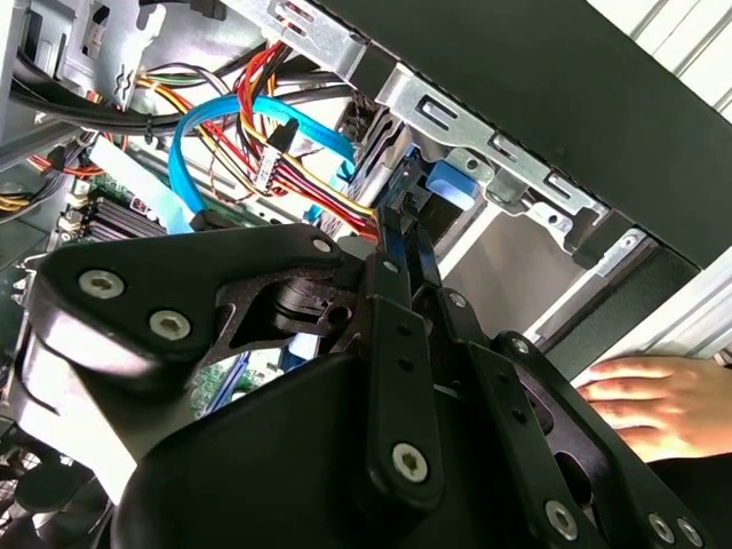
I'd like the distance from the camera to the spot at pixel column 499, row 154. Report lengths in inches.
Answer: around 5.4 in
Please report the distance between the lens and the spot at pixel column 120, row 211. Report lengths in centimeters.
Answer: around 31.0 cm
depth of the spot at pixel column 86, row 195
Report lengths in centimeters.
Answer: around 29.8 cm
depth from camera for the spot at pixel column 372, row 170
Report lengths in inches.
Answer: around 7.3 in
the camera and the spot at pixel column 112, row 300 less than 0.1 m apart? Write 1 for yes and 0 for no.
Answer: 1
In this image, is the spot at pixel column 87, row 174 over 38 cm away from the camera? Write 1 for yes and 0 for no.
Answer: 0
